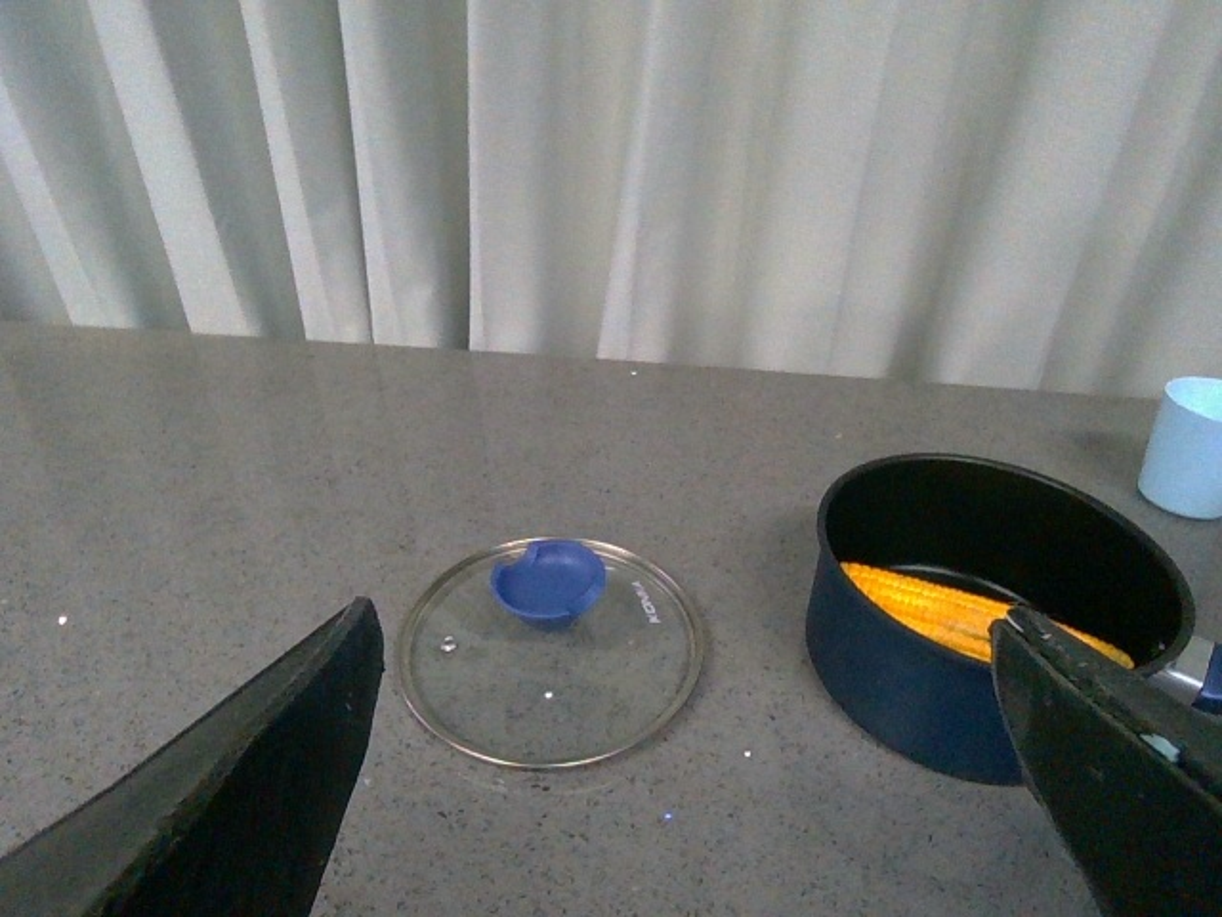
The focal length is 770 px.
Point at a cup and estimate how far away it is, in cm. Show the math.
Position in the image: (1180, 469)
Edge pixels: (1179, 379), (1179, 514)
Size in pixels = 514 - 379 = 135 px
Physical size: about 9.8 cm
Distance from the camera = focal length * physical size / size in pixels = 770 * 9.8 / 135 = 55.9 cm
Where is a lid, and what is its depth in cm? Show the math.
Position in the image: (548, 654)
Edge pixels: (398, 653), (703, 653)
Size in pixels = 703 - 398 = 305 px
Physical size: about 16.7 cm
Distance from the camera = focal length * physical size / size in pixels = 770 * 16.7 / 305 = 42.2 cm
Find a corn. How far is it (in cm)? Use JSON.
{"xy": [951, 616], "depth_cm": 39.6}
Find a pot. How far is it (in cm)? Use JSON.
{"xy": [995, 530], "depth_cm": 44.8}
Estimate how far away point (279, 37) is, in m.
0.602
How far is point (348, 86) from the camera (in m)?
0.618
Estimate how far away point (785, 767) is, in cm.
36.1
